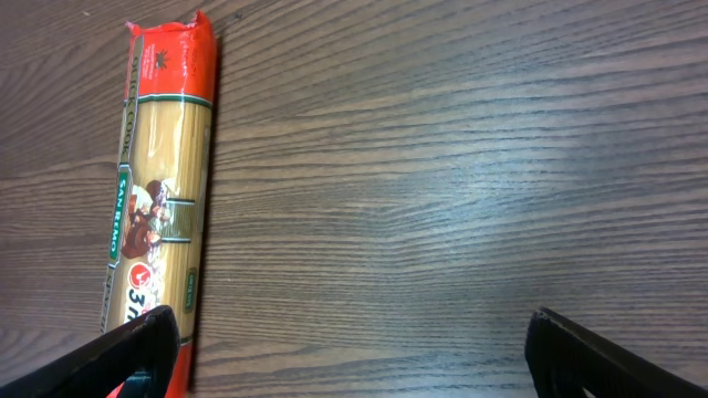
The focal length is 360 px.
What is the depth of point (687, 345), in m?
0.173
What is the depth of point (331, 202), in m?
0.246
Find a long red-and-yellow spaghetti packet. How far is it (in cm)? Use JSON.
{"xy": [166, 132], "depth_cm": 26.0}
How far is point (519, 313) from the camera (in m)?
0.200
